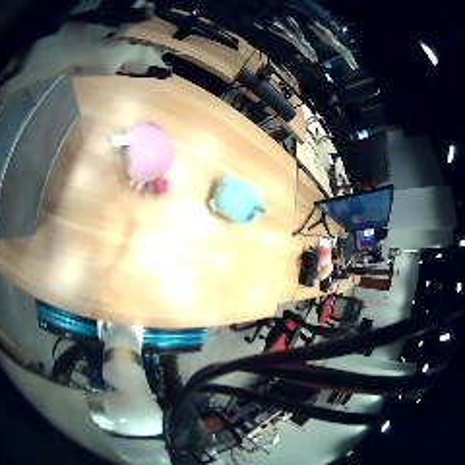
I want the one farther from the camera, the teal toy at pixel <239, 196> or the pink toy at pixel <146, 150>.
the teal toy
need width of the teal toy at pixel <239, 196>
A rough figure will do.
148 mm
dist the teal toy at pixel <239, 196> to the pink toy at pixel <146, 150>? A rough figure will do.
233 mm
